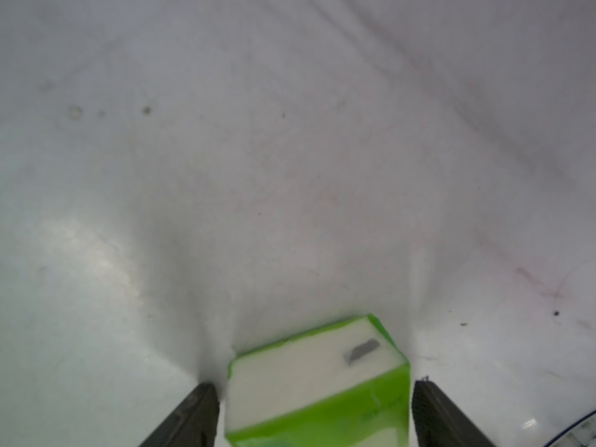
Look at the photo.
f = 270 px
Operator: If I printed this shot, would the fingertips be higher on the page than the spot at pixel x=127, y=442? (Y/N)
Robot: Y.
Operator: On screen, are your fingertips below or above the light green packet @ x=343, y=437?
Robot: Above.
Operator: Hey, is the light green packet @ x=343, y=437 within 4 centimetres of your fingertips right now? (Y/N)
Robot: Y.
